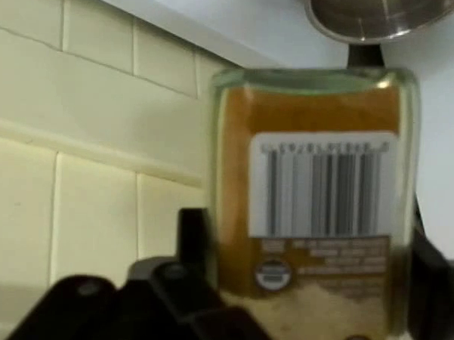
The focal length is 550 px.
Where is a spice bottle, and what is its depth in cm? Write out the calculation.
Position in the image: (316, 137)
Endpoints: (212, 211), (412, 219)
Size in the image = sqrt((412 - 212)^2 + (219 - 211)^2) = 200 px
Actual size ≈ 5.0 cm
Depth = focal length * actual size / size in the image = 550 * 5.0 / 200 = 13.8 cm
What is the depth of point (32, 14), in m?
0.532
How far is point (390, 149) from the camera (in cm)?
13.5
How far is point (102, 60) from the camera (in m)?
0.563
